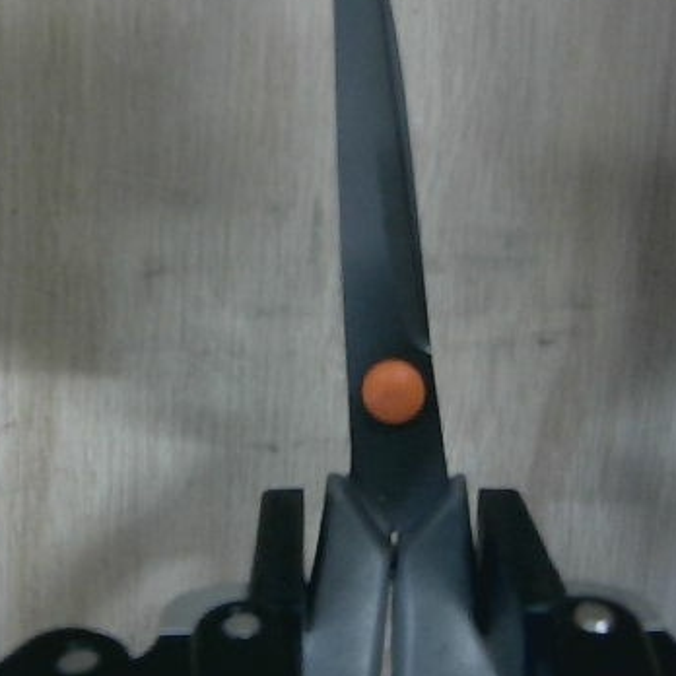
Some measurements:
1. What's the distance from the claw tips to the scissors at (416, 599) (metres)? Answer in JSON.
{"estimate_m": 0.018}
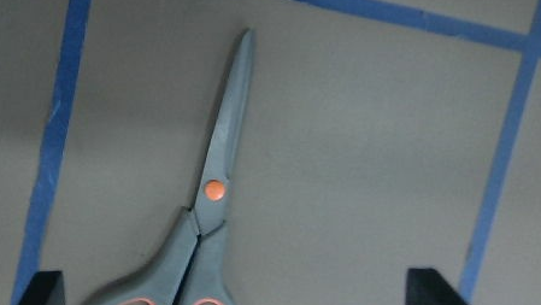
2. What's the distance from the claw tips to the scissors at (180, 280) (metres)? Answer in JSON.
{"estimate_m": 0.134}
